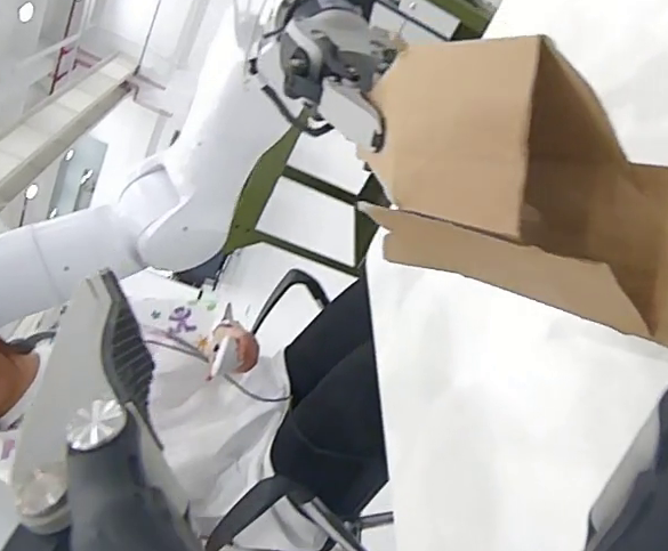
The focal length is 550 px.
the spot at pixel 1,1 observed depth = 530.8cm
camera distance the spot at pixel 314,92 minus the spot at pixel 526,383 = -7.2cm
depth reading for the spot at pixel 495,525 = 37.9cm
